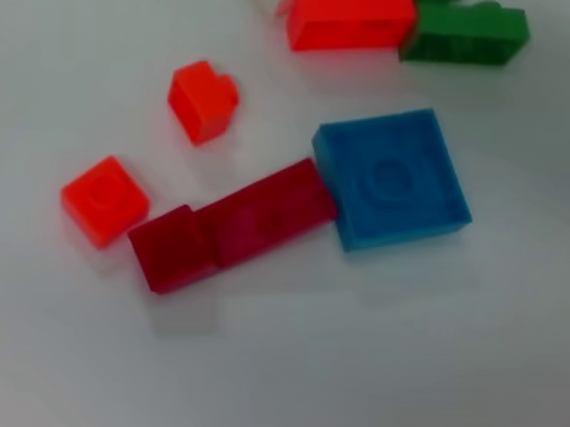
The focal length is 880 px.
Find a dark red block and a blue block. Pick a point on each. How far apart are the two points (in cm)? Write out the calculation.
Dark red block: pixel (247, 224), depth ≈ 21.0 cm
Blue block: pixel (386, 166), depth ≈ 22.0 cm
Gap in the image plane ≈ 3.7 cm
Depth gap = 22.0 - 21.0 = 1.0 cm
Straight-line distance = √(gap in the image plane² + depth gap²) = √(3.7² + 1.0²) = 3.8 cm
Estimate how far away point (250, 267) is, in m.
0.215
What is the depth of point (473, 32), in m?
0.238
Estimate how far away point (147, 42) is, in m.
0.236
